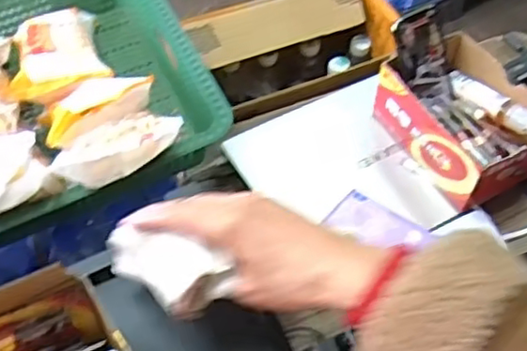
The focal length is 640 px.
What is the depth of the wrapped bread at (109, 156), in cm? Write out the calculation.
Endpoints: (59, 178), (182, 117)
Real span ≈ 12.6 cm
Apparent span = √((182 − 59)² + (178 − 117)²) = 137 px
Distance = focal length × real span / apparent span = 640 × 12.6 / 137 = 58.9 cm
